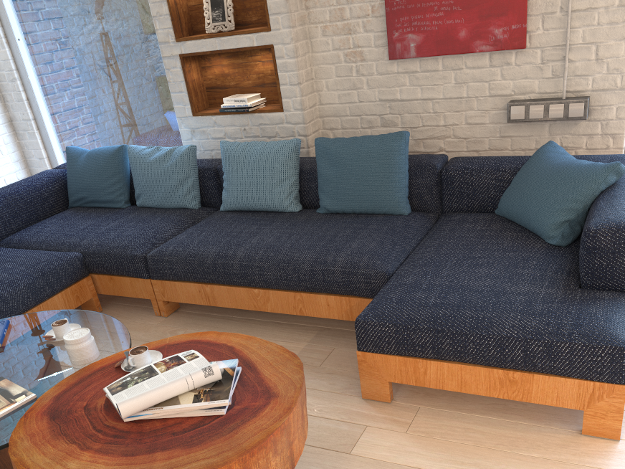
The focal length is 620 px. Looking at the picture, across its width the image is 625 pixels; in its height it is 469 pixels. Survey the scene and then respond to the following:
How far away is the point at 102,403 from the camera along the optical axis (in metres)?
1.99

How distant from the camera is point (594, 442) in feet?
6.91

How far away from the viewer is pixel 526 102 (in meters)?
3.41

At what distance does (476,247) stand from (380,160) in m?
0.78

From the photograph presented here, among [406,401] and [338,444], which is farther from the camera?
[406,401]

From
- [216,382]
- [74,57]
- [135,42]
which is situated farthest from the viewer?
[74,57]

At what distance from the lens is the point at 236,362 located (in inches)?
79.8

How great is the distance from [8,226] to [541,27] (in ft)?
11.0

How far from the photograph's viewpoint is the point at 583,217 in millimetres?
2711

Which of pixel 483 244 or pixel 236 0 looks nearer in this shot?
pixel 483 244

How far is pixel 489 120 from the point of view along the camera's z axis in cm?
361

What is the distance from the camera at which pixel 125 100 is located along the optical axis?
4.85 meters

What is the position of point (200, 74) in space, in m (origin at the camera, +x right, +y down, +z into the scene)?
(-0.73, -1.01, 4.33)

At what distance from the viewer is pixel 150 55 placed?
4607mm

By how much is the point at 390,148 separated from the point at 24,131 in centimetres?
339

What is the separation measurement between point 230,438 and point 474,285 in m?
1.22

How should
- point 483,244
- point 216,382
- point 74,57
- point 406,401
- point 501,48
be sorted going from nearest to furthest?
point 216,382 → point 406,401 → point 483,244 → point 501,48 → point 74,57

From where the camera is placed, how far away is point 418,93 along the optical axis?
374 centimetres

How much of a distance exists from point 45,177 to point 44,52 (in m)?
1.13

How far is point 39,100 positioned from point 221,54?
1832mm

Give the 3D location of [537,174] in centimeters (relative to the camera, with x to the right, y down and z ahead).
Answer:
(103, -27, 294)

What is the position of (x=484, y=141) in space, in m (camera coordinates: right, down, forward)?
(0.98, -0.52, 3.66)

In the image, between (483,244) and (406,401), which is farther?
(483,244)
